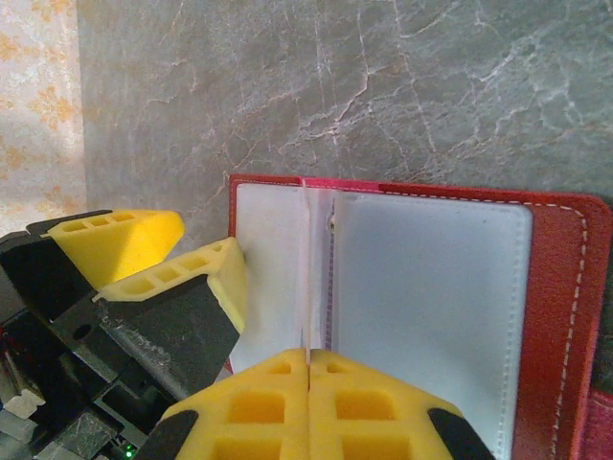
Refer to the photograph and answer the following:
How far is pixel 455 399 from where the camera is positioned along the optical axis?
0.324 feet

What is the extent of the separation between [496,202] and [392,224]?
0.031m

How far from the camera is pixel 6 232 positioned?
0.527 m

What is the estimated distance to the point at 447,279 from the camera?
9.8 cm

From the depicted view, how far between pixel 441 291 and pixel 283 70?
0.110 metres

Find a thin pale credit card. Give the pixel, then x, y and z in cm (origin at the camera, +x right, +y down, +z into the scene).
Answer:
[306, 269], at (-0.1, 1.7, 14.5)

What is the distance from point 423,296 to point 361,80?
0.235 feet

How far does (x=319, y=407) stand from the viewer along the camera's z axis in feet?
0.212

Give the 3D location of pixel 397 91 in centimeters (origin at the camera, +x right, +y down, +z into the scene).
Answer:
(2.6, -4.1, 11.3)

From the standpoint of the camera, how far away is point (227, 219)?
20.5 cm

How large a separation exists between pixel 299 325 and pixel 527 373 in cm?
8.6

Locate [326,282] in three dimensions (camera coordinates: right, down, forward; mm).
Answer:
(6, 20, 136)

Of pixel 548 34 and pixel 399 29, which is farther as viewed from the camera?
pixel 399 29

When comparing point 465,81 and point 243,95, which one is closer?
point 465,81

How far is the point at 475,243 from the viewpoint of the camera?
0.093m

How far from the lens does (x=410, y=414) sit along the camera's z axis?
62 mm

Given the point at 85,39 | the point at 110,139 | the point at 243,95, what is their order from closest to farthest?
the point at 243,95 < the point at 110,139 < the point at 85,39

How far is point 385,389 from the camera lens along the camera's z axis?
0.231ft
